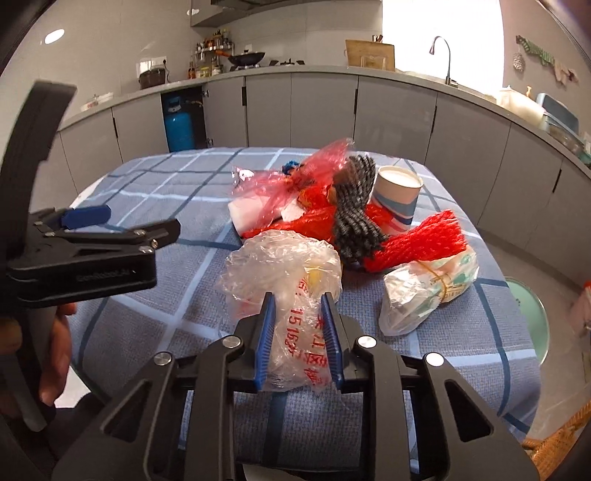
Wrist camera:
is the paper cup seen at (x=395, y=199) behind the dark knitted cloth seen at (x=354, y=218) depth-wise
yep
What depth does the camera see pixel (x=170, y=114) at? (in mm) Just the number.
1460
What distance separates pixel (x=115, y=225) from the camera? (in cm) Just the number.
29.0
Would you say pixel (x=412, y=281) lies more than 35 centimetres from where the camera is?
nope
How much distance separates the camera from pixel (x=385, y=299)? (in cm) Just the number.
16.1
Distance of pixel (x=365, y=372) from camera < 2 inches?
nope
